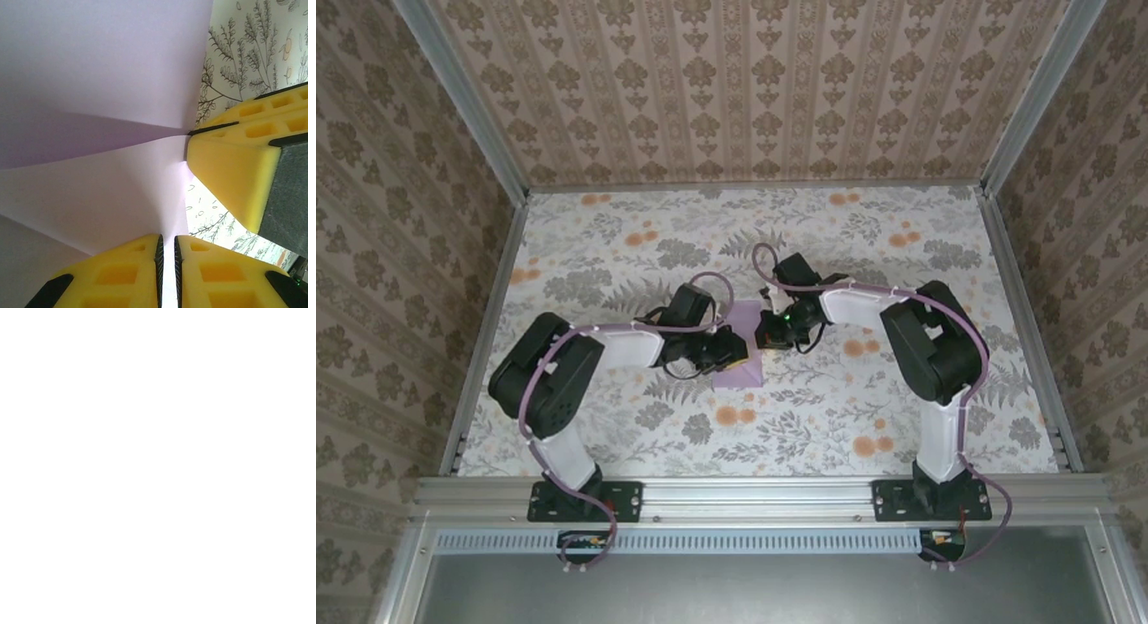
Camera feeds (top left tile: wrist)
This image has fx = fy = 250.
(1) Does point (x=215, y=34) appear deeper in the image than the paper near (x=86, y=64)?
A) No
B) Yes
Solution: B) Yes
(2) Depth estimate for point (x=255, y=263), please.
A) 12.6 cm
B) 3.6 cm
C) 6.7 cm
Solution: C) 6.7 cm
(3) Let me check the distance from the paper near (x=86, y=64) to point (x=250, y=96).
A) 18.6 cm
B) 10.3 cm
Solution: B) 10.3 cm
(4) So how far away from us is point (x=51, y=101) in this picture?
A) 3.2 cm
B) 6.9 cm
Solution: B) 6.9 cm
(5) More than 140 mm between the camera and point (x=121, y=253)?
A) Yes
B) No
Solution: B) No
